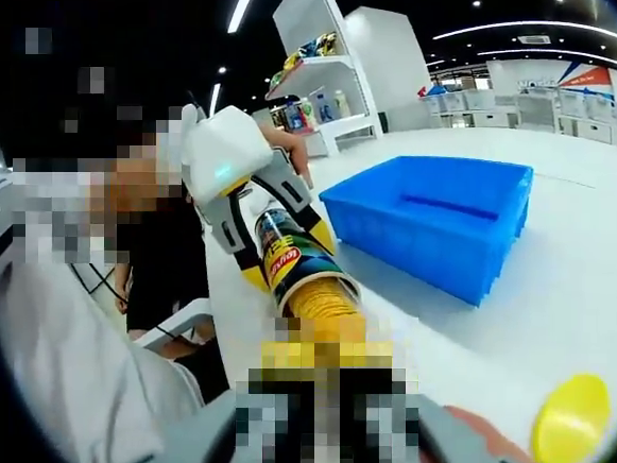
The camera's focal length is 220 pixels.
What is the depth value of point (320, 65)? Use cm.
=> 93.1
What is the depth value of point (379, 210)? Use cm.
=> 19.0
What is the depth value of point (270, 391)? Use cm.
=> 6.5
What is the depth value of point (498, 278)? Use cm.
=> 14.7
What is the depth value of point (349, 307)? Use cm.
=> 12.9
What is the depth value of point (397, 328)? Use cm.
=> 16.1
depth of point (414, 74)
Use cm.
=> 216.0
